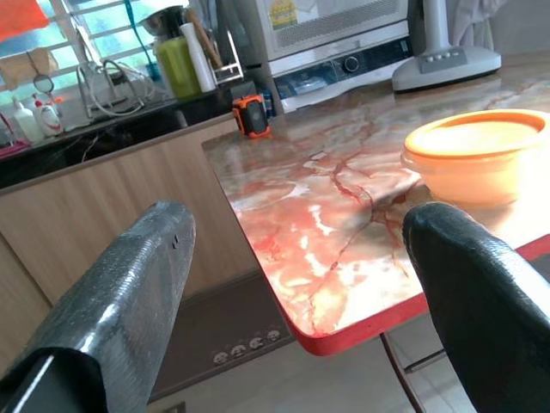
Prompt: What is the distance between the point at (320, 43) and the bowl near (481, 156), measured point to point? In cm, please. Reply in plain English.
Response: Just about 89.6 cm.

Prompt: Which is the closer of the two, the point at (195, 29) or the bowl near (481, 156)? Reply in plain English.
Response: The bowl near (481, 156) is the nearer one.

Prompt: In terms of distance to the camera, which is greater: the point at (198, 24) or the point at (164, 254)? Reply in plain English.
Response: Farther: the point at (198, 24)

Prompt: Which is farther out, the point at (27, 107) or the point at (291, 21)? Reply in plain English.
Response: The point at (27, 107) is the farther one.

